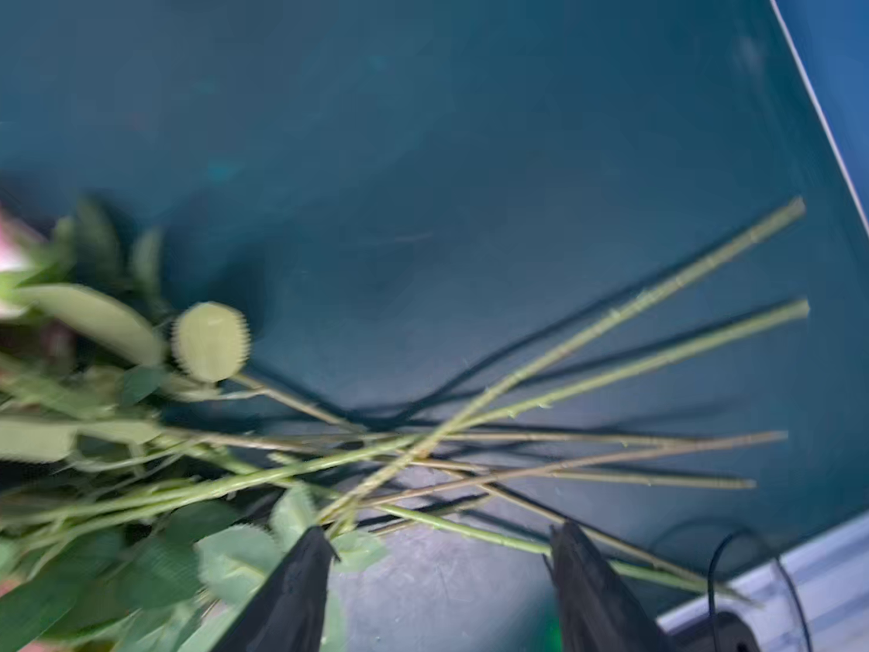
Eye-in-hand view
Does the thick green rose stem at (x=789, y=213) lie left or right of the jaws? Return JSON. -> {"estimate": "right"}
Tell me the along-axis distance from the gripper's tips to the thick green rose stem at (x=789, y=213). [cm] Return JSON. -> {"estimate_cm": 18.1}
